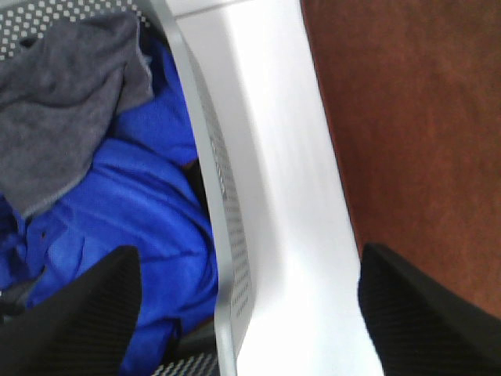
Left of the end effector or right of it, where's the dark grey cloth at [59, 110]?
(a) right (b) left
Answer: b
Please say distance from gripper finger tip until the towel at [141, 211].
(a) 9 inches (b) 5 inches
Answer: a
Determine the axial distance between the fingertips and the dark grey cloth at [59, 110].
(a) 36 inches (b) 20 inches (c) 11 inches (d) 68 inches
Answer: c
